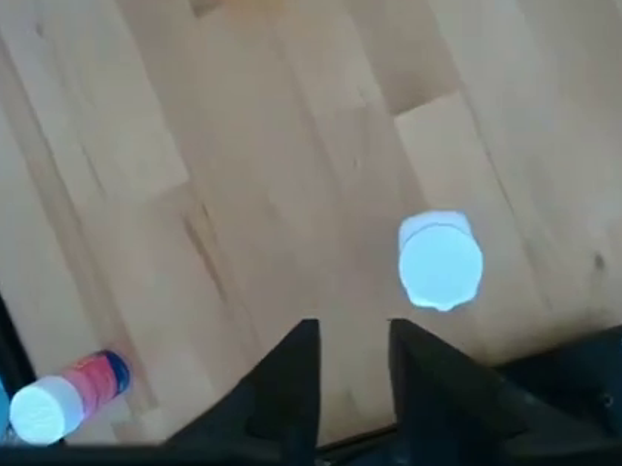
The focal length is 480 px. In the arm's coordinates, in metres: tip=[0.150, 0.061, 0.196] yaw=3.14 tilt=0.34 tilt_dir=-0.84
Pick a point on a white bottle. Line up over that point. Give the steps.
White bottle: pixel (440, 250)
Going straight down, the gripper lands at: (396, 268)
Offset right in the image ~ 0.020 m
Offset up in the image ~ 0.009 m
Image right, in the arm's axes = (cos(yaw), sin(yaw)) = (cos(3.14), sin(3.14)) = (-1.000, 0.002)
Image up, in the arm's axes = (-sin(yaw), cos(yaw)) = (-0.002, -1.000)
Move = offset right * image right + offset up * image up = 0.020 * (-1.000, 0.002) + 0.009 * (-0.002, -1.000) = (-0.020, -0.009) m
Target = tip + move = (0.150, 0.061) + (-0.020, -0.009) = (0.130, 0.052) m
Distance to move = sqrt((-0.020)**2 + (-0.009)**2) = 0.022 m
Lined up to begin with (within 0.02 m)? 0.022 >= 0.02, so no
